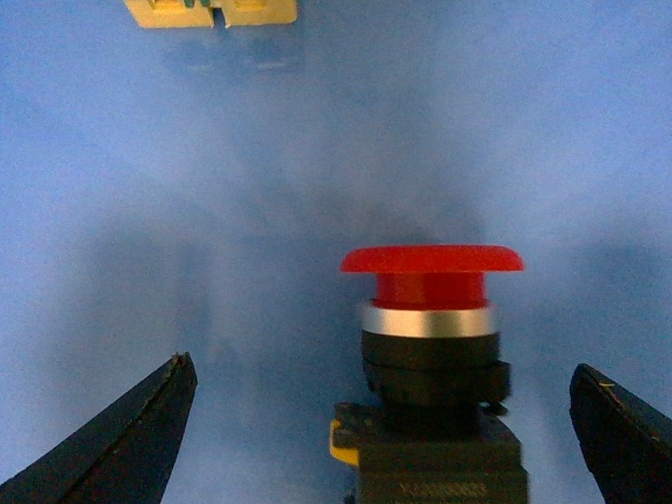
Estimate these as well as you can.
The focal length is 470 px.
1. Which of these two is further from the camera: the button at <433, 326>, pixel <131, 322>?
Pixel <131, 322>.
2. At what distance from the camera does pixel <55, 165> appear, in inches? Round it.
5in.
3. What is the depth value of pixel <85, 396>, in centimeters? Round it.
13cm.
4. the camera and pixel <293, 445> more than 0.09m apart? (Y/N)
Y.
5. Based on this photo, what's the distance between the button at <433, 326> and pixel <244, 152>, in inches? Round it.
3in.
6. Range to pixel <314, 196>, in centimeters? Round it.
13cm.
